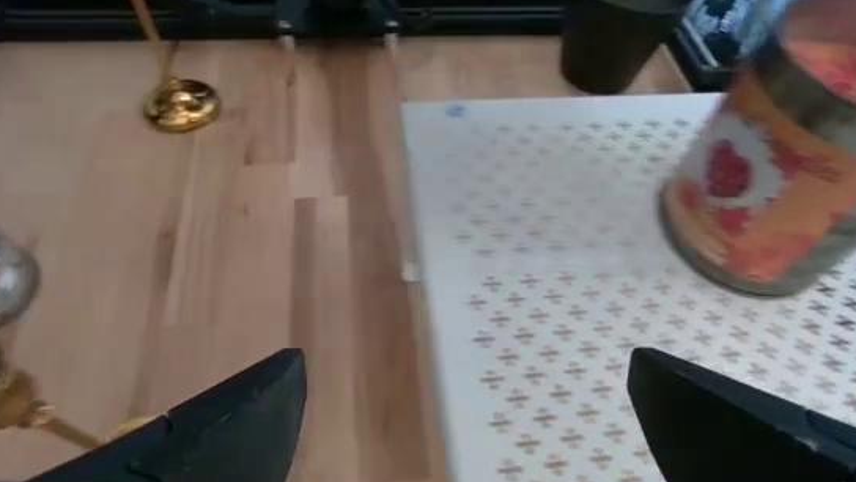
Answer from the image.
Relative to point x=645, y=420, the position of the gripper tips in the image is higher.
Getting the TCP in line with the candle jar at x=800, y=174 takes 0.109 m to the right and 0.030 m up.
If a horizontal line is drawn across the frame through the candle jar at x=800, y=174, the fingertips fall below it.
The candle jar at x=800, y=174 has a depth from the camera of 0.164 m.
